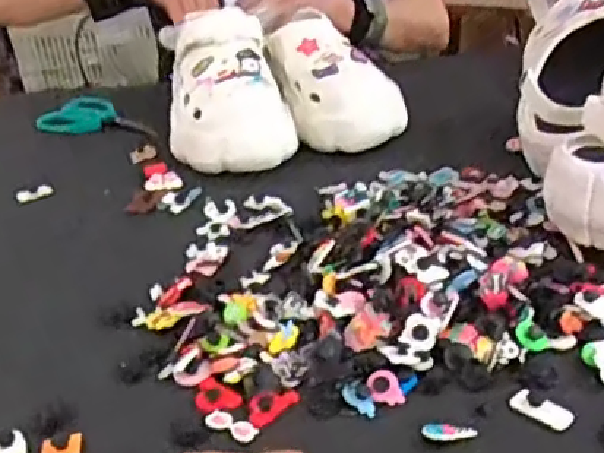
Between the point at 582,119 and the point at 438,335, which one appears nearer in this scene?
the point at 438,335

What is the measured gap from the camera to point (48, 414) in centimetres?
54.7

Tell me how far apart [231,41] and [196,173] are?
154 millimetres

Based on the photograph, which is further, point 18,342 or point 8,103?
point 8,103

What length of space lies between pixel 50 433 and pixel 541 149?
466mm

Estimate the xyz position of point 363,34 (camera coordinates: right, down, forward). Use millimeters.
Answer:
(79, -246, 1049)

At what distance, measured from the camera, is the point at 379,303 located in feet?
1.954

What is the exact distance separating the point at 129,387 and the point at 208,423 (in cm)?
7.0

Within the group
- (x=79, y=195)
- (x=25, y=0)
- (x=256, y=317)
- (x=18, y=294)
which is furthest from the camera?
(x=25, y=0)

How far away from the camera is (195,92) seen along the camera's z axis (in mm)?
847

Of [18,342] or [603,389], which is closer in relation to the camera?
[603,389]

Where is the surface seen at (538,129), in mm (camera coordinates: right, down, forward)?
(214, -88, 727)

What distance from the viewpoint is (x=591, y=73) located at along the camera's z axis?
74.3cm

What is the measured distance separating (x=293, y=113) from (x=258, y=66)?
6.0 centimetres

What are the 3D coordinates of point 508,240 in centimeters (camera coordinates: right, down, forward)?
(17.0, 1.1, 66.3)

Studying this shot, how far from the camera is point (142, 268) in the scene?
0.695 m

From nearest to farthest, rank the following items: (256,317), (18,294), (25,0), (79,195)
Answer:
(256,317) → (18,294) → (79,195) → (25,0)

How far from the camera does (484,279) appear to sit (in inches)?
23.76

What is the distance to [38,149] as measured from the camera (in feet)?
3.013

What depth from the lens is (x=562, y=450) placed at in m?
0.486

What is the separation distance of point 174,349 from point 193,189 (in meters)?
0.246

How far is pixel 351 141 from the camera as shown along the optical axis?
83.4 cm

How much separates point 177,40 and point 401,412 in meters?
0.527
